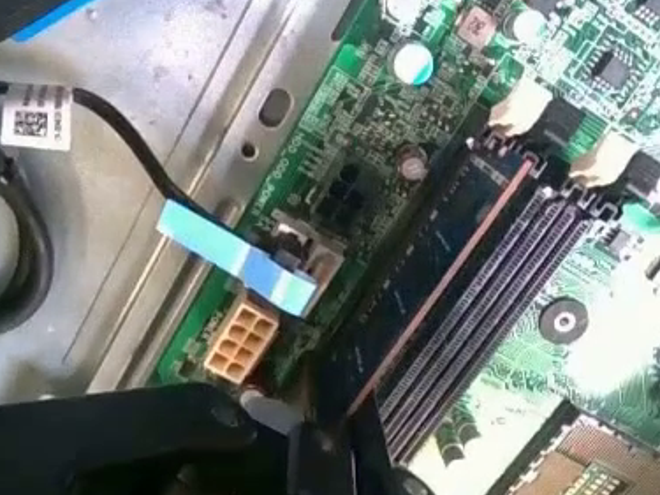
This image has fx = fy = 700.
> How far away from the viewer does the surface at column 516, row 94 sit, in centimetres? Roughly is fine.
15
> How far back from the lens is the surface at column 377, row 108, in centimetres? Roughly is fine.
15
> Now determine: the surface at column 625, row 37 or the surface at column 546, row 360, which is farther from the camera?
surface at column 546, row 360
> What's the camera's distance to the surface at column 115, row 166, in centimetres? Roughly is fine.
16
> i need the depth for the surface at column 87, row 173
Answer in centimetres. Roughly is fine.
16
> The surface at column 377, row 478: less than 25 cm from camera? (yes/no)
Yes
